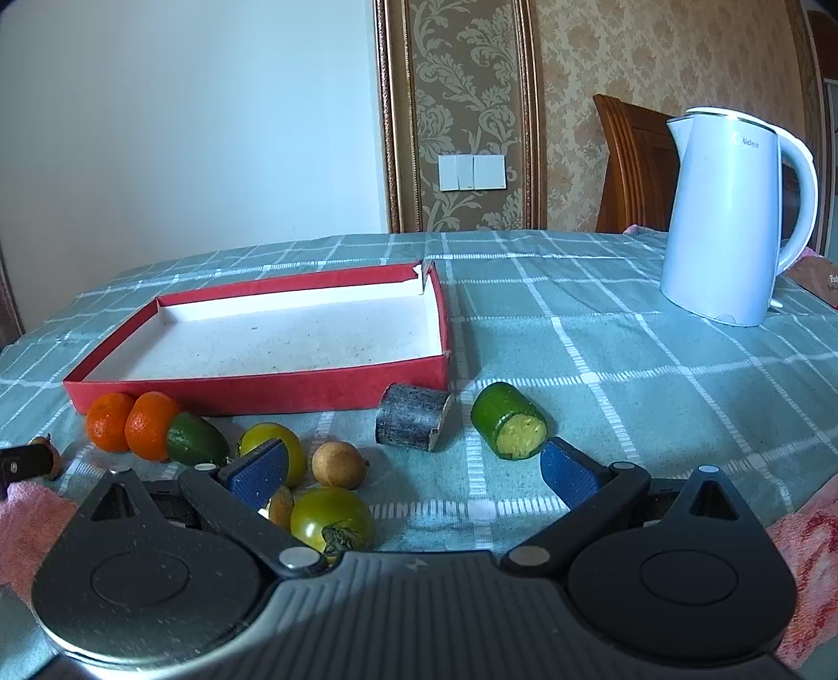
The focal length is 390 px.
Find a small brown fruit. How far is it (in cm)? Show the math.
Pixel: (339, 463)
Endpoints: (312, 460), (366, 468)
Span in the image = √((366 − 312)² + (468 − 460)²) = 55 px
Real span ≈ 2.6 cm
Depth = focal length × real span ÷ span in the image = 390 × 2.6 ÷ 55 = 18.4 cm
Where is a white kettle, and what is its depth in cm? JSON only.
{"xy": [723, 263], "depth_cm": 30.6}
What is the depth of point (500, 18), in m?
0.70
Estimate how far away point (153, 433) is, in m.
0.18
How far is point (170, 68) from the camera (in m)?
0.64
